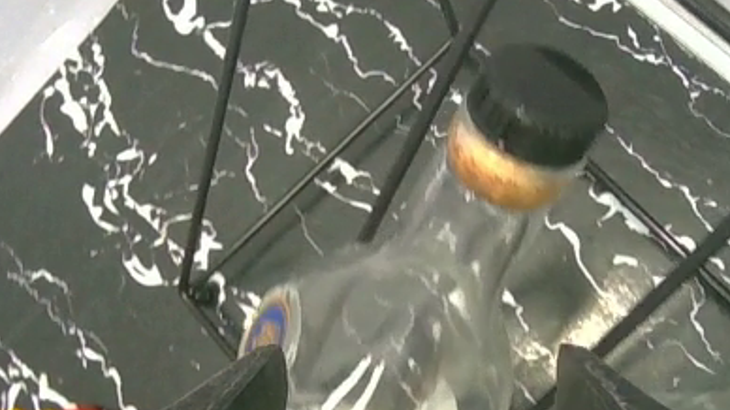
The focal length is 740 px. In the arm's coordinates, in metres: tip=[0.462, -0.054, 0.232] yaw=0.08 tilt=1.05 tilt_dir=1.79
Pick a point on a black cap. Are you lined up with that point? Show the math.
Black cap: pixel (535, 102)
Going straight down, the gripper lands at: (529, 383)
Offset right in the picture: about 0.025 m
Offset up in the picture: about 0.051 m
Picture right, in the arm's axes = (cos(yaw), sin(yaw)) = (cos(0.08), sin(0.08)) = (0.997, 0.080)
Picture up, in the arm's axes = (-sin(yaw), cos(yaw)) = (-0.080, 0.997)
Move = offset right * picture right + offset up * picture up = 0.025 * (0.997, 0.080) + 0.051 * (-0.080, 0.997) = (0.021, 0.053) m
Goal = tip + move = (0.462, -0.054) + (0.021, 0.053) = (0.483, -0.001) m
Distance to move = sqrt(0.021^2 + 0.053^2) = 0.057 m
Lined up (within 0.02 m)? 0.057 >= 0.02, so no
